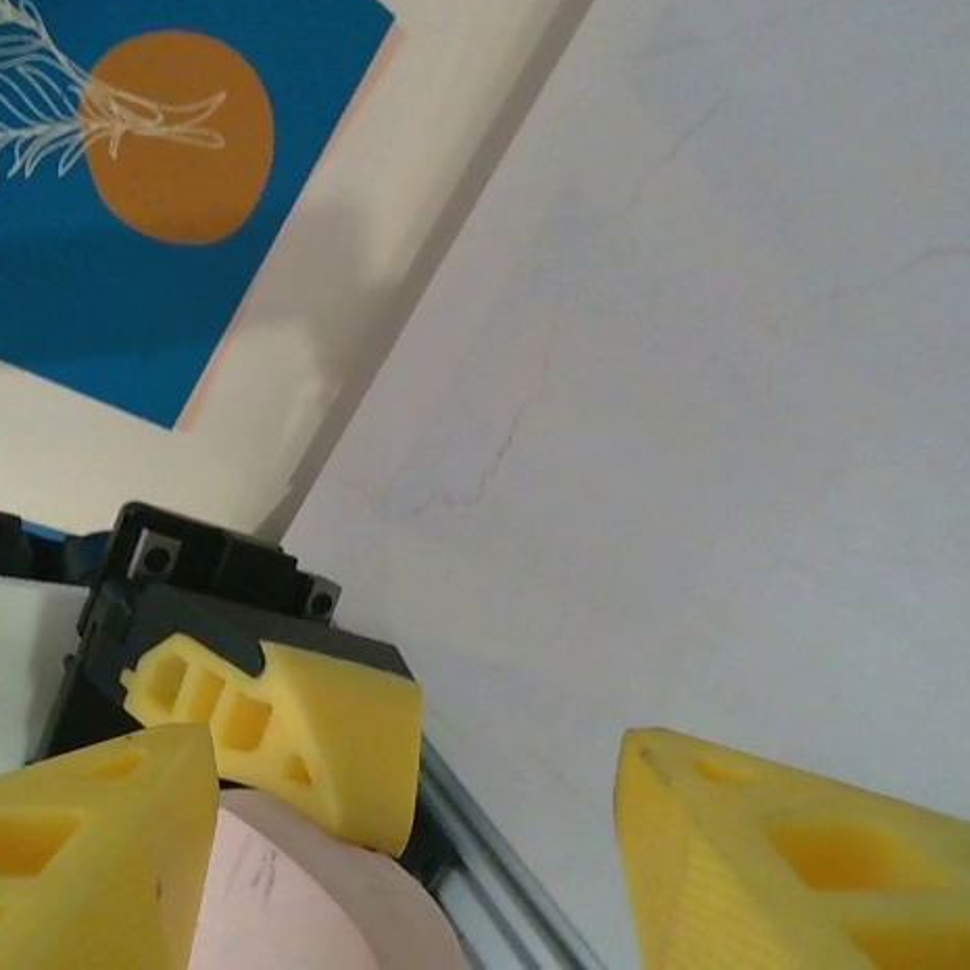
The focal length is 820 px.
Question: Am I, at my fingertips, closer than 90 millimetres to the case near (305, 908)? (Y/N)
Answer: Y

